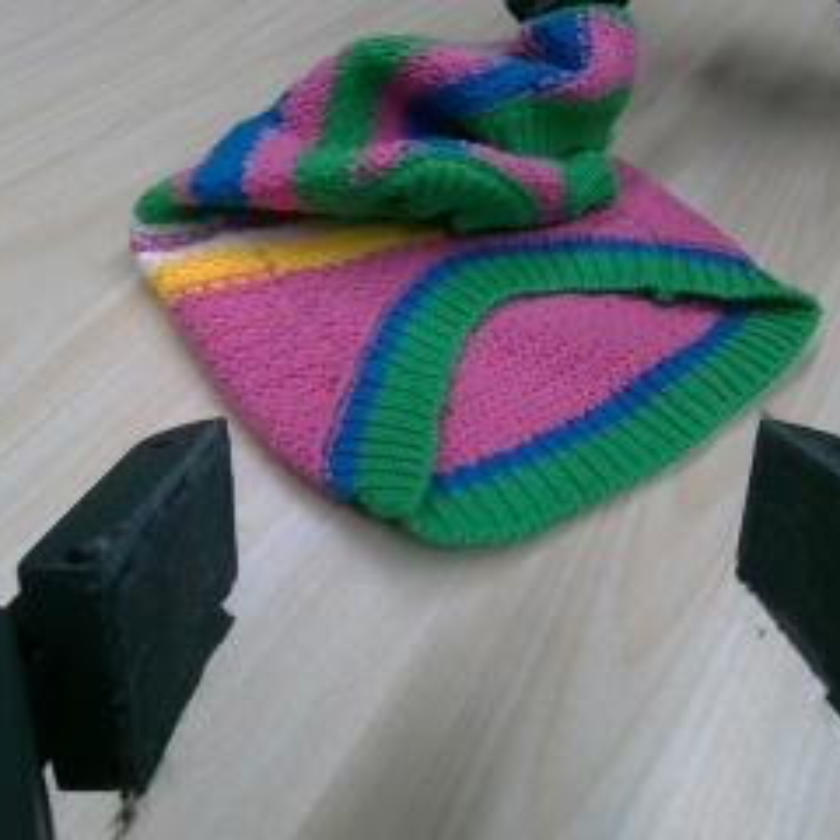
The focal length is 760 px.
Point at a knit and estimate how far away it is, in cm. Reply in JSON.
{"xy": [421, 106], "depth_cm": 22.4}
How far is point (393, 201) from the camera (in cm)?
20.2
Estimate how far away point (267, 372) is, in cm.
19.0
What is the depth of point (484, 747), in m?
0.146
